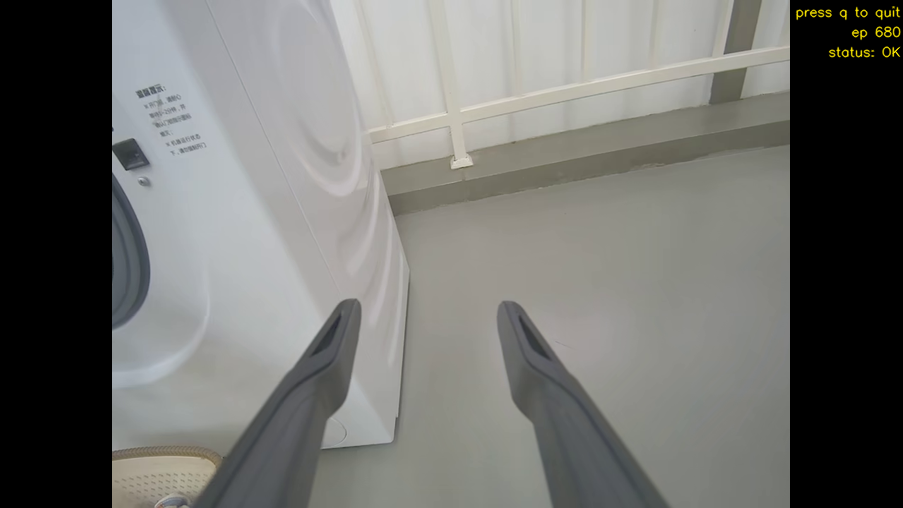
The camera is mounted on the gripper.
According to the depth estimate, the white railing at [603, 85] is 935 mm from the camera.
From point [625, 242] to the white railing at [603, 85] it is 462 mm.
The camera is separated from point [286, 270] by 278 mm.
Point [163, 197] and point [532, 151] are 935 mm apart.
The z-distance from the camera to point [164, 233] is 271 mm.
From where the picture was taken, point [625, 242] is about 738 mm away.
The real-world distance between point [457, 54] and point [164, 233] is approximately 841 mm.
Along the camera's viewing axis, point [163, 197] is 252 mm out.
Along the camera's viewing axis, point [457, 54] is 899 mm out.
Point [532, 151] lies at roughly 1028 mm from the camera.
